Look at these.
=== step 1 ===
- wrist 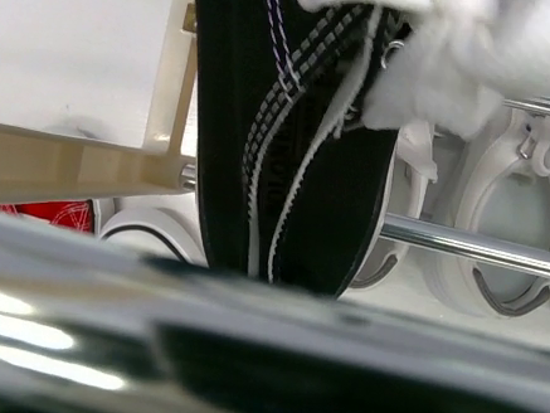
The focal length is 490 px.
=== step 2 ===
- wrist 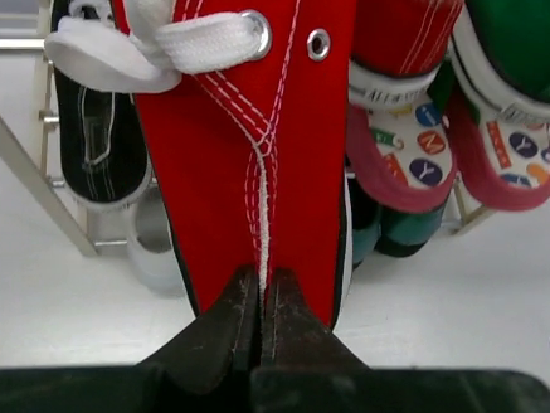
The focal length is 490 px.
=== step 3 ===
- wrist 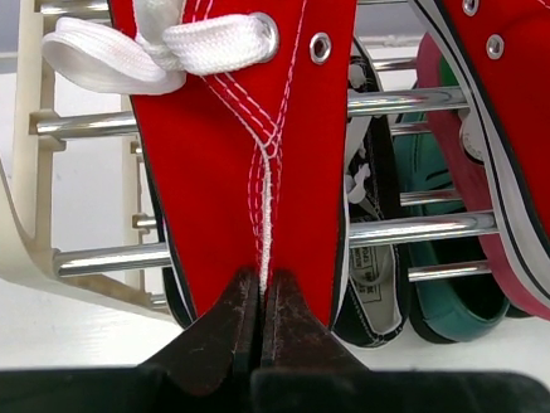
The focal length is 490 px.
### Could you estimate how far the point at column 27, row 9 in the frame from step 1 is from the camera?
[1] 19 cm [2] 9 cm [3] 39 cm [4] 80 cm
3

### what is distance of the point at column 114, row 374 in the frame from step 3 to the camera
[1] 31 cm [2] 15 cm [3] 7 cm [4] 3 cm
4

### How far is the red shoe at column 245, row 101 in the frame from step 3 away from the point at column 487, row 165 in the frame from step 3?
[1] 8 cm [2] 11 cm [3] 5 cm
2

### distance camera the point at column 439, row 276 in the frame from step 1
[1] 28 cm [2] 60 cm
1

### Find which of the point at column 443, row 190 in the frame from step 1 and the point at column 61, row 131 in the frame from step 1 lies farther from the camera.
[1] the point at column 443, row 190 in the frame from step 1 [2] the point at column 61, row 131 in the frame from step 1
2

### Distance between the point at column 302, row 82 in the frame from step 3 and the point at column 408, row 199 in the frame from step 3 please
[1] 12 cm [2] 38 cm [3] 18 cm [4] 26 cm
4

